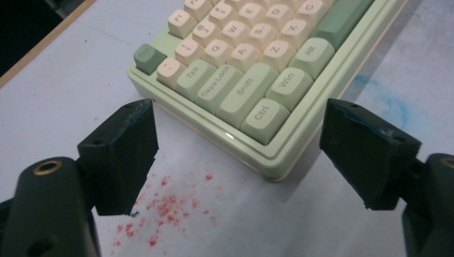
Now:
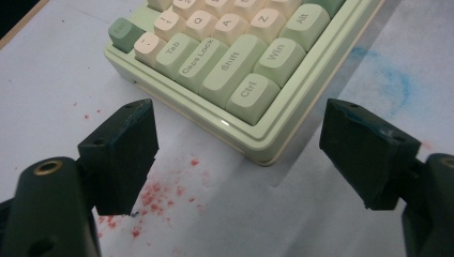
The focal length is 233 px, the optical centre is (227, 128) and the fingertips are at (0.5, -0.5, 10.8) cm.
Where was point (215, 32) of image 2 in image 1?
[231, 60]
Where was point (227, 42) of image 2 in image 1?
[242, 69]
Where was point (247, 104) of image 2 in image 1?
[261, 126]
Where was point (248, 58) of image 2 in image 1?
[262, 84]
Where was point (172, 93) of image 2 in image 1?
[191, 113]
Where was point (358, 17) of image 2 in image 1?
[360, 50]
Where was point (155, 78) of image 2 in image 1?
[175, 99]
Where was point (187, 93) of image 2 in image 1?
[205, 114]
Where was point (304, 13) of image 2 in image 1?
[312, 46]
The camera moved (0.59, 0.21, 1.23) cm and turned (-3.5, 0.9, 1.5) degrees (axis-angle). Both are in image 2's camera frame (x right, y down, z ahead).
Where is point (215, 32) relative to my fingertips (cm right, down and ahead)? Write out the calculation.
Same point in image 1: (231, 60)
Lens distortion: small
Without the rotation = (231, 60) rotated by (3.5, -0.9, -1.5) degrees = (225, 44)
Shift in y = 44 - 32 = 12 px
Pixels from centre = 44 - 128 = -84 px
Depth = (focal length * move down - pixels from centre * move ahead) / shift = (233 * 0.21 - (-84) * 1.23) / 12 = (48.93 - (-103.32)) / 12 = 152.25 / 12 = 12.7 cm
Right of the camera = (x - centre x) * depth / focal length = (215 - 227) * 12.7 / 233 = -0.7 cm
Down from the camera = (y - centre y) * depth / focal length = (32 - 128) * 12.7 / 233 = -5.2 cm
Offset = (right, down, depth) - fingertips = (-0.7, -5.2, 12.7) - (0.5, -0.5, 10.8) = (-1.2, -4.7, 1.9) cm
Between the fingers? no
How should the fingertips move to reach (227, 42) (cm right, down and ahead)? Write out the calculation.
Same point in image 1: (242, 69)
Lens distortion: small
Without the rotation = (242, 69) rotated by (3.5, -0.9, -1.5) degrees = (237, 53)
Shift in y = 53 - 42 = 11 px
Pixels from centre = 53 - 128 = -75 px
Depth = (focal length * move down - pixels from centre * move ahead) / shift = (233 * 0.21 - (-75) * 1.23) / 11 = (48.93 - (-92.25)) / 11 = 141.18 / 11 = 12.8 cm
Right of the camera = (x - centre x) * depth / focal length = (227 - 227) * 12.8 / 233 = 0.0 cm
Down from the camera = (y - centre y) * depth / focal length = (42 - 128) * 12.8 / 233 = -4.7 cm
Offset = (right, down, depth) - fingertips = (0.0, -4.7, 12.8) - (0.5, -0.5, 10.8) = (-0.5, -4.2, 2.0) cm
Between the fingers? no
